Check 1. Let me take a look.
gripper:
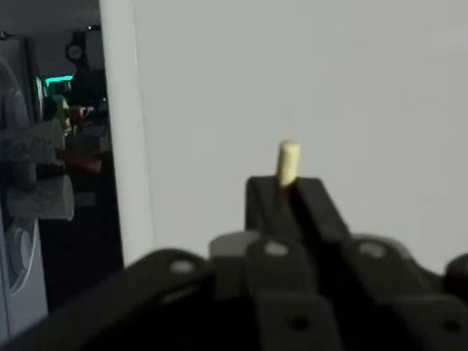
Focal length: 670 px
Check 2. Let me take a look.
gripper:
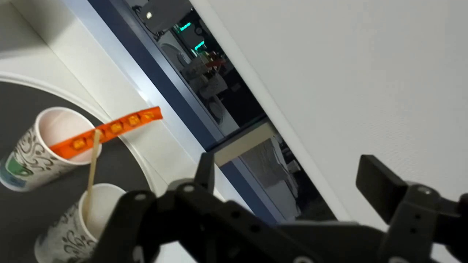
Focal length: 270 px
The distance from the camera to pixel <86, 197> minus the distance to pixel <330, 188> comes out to -458 mm.
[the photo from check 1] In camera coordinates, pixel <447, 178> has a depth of 738 mm.
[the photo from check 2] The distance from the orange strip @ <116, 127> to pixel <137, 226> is 354 mm.
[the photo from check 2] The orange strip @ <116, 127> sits 408 mm from the camera.
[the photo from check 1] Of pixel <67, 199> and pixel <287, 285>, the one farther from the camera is pixel <67, 199>.
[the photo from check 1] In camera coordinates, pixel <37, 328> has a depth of 100 mm.
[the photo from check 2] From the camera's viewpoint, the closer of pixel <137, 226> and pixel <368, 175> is pixel <137, 226>.
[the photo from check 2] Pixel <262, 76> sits 701 mm from the camera.
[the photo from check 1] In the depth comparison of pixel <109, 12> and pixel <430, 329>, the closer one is pixel <430, 329>.
